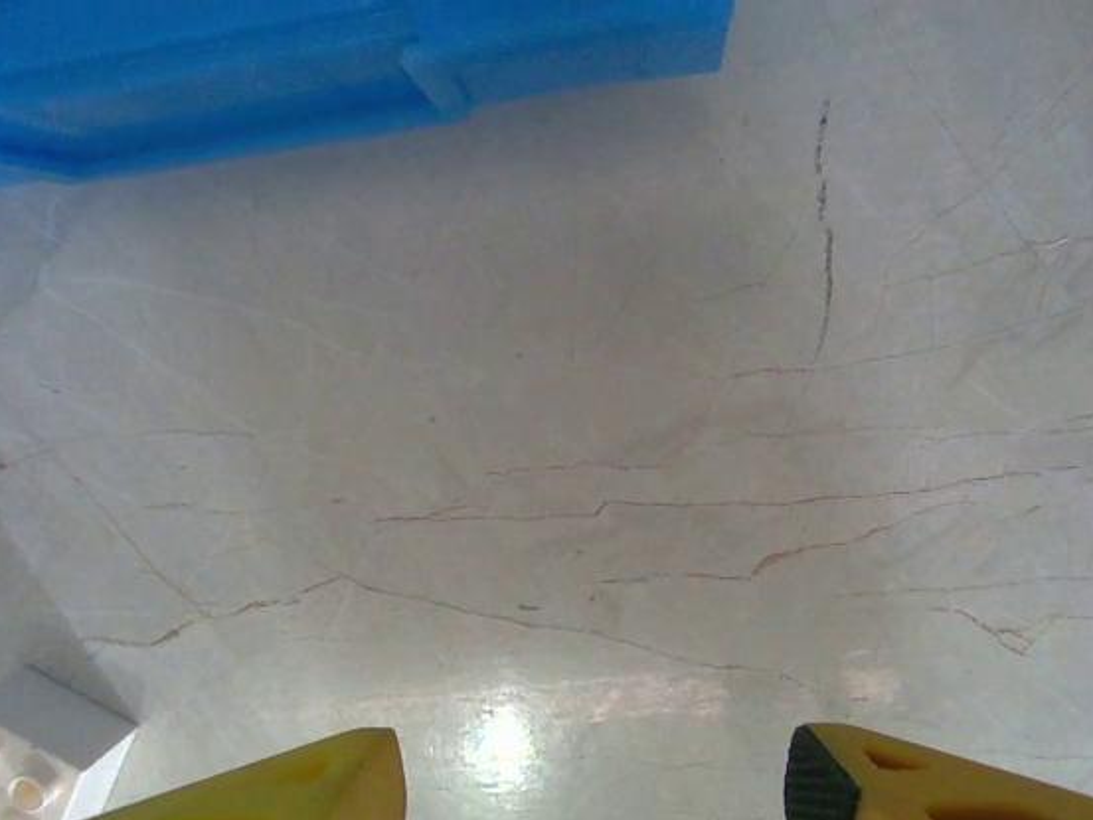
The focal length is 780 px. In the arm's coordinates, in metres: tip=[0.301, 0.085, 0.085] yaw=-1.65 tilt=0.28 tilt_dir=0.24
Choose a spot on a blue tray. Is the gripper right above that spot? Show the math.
Blue tray: at (82, 89)
Where the gripper would land: (624, 575)
Error right in the image ≈ -0.071 m
Error up in the image ≈ 0.085 m
Image right, in the arm's axes = (cos(yaw), sin(yaw)) = (cos(-1.65), sin(-1.65)) = (-0.079, -0.997)
Image up, in the arm's axes = (-sin(yaw), cos(yaw)) = (0.997, -0.079)
Move = error right · image right + error up · image up = -0.071 · (-0.079, -0.997) + 0.085 · (0.997, -0.079) = (0.090, 0.064) m
New position = tip + move = (0.301, 0.085) + (0.090, 0.064) = (0.391, 0.149) m
Distance to move = √(0.090² + 0.064²) = 0.110 m
Lined up (within 0.02 m)? 0.110 ≥ 0.02, so no
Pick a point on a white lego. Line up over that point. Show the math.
White lego: at (42, 749)
Where the gripper would land: (624, 575)
Error right in the image ≈ -0.128 m
Error up in the image ≈ -0.038 m
Image right, in the arm's axes = (cos(yaw), sin(yaw)) = (cos(-1.65), sin(-1.65)) = (-0.079, -0.997)
Image up, in the arm's axes = (-sin(yaw), cos(yaw)) = (0.997, -0.079)
Move = error right · image right + error up · image up = -0.128 · (-0.079, -0.997) + (-0.038) · (0.997, -0.079) = (-0.028, 0.131) m
New position = tip + move = (0.301, 0.085) + (-0.028, 0.131) = (0.273, 0.216) m
Distance to move = √((-0.028)² + 0.131²) = 0.134 m
Lined up already (within 0.02 m)? 0.134 ≥ 0.02, so no
